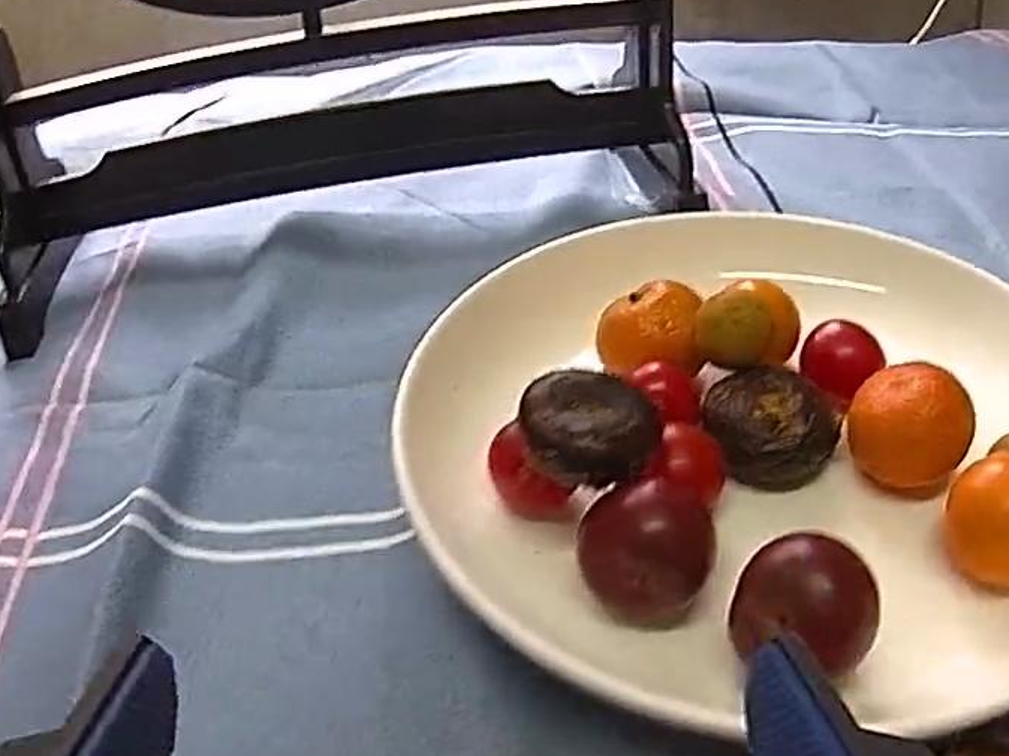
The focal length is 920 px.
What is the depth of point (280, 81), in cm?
66.2
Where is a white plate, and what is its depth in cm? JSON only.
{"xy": [958, 656], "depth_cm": 22.9}
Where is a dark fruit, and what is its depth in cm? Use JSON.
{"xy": [641, 535], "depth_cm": 23.7}
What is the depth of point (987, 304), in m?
0.324
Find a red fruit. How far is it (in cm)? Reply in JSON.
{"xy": [526, 487], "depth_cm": 27.6}
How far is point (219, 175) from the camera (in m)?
0.456
